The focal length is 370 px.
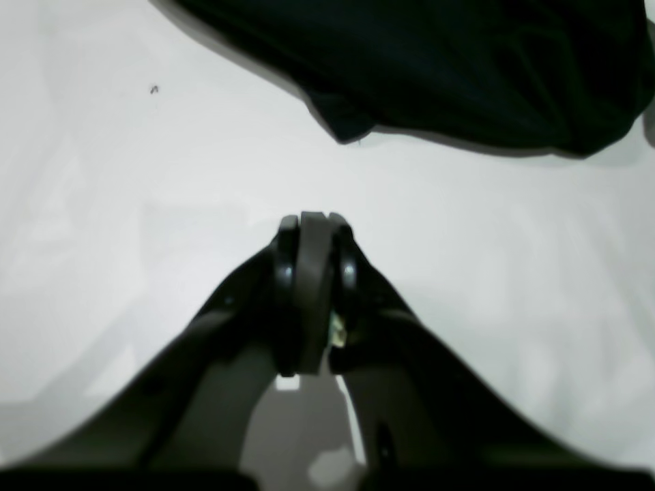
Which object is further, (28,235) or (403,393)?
(28,235)

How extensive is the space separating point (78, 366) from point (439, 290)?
138 mm

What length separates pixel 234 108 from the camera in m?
0.150

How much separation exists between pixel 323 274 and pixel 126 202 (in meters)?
0.089

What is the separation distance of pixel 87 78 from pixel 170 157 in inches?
1.79

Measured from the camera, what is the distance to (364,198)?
15.5cm

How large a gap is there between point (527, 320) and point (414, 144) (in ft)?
0.292

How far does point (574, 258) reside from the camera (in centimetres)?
17.1

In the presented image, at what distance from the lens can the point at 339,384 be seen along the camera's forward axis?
0.139 meters

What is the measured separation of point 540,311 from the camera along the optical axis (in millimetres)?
163

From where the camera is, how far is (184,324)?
0.433ft

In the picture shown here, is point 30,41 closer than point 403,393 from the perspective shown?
No

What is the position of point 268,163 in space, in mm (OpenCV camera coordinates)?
(-24, -33, 149)

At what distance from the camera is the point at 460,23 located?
16.0cm

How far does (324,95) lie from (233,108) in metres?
0.038

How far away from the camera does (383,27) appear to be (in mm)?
146

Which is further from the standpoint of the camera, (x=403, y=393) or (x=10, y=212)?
(x=10, y=212)

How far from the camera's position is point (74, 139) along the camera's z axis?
0.135 m

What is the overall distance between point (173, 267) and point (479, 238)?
126mm

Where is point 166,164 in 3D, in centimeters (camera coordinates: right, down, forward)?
(-6.2, -3.1, 14.1)

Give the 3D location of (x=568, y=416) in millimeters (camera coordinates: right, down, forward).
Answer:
(99, 71, 157)
